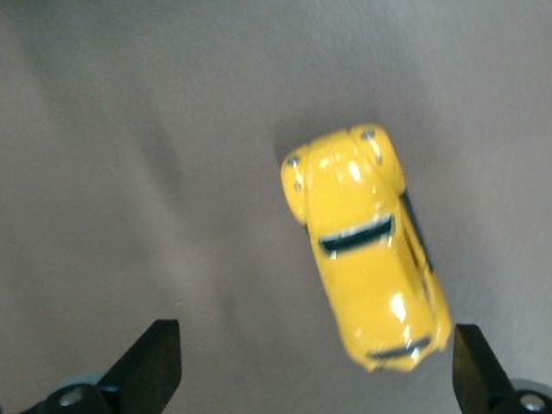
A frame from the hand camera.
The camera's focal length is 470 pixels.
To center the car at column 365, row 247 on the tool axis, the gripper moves 17 mm right and 33 mm up.
